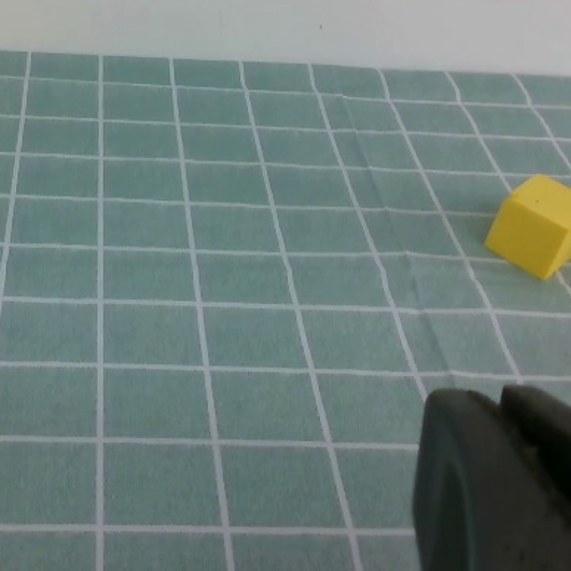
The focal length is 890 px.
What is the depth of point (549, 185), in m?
0.481
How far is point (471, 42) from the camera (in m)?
0.647
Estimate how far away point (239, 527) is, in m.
0.343
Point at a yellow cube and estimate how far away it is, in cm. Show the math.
Position in the image: (540, 223)
Endpoints: (518, 266), (562, 185)
Apparent size = √((562 − 518)² + (266 − 185)²) = 92 px
Actual size ≈ 4.9 cm
Depth = focal length × actual size / apparent size = 890 × 4.9 / 92 = 47.4 cm
